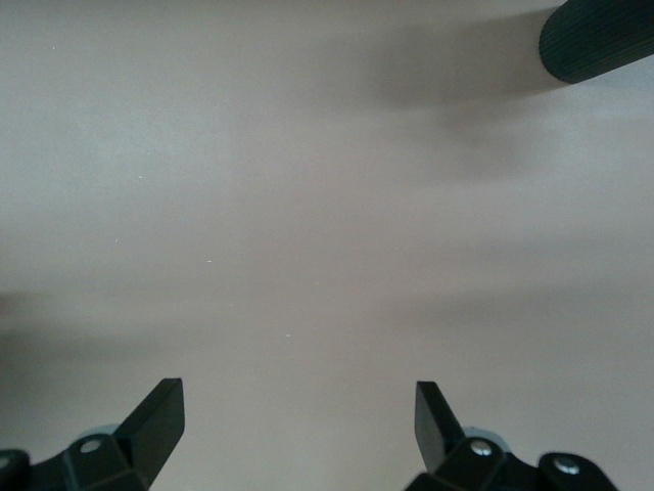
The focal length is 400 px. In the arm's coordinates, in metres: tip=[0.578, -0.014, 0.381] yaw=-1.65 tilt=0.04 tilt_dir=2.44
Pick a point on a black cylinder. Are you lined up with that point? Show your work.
Black cylinder: pixel (591, 38)
Going straight down, the gripper lands at: (324, 250)
Offset right in the image ≈ 0.274 m
Offset up in the image ≈ 0.228 m
Image right, in the arm's axes = (cos(yaw), sin(yaw)) = (cos(-1.65), sin(-1.65)) = (-0.079, -0.997)
Image up, in the arm's axes = (-sin(yaw), cos(yaw)) = (0.997, -0.079)
Move = offset right × image right + offset up × image up = 0.274 × (-0.079, -0.997) + 0.228 × (0.997, -0.079) = (0.206, -0.291) m
Goal = tip + move = (0.578, -0.014) + (0.206, -0.291) = (0.784, -0.305) m
Distance to move = √(0.206² + (-0.291)²) = 0.357 m
Lined up (within 0.02 m)? 0.357 ≥ 0.02, so no
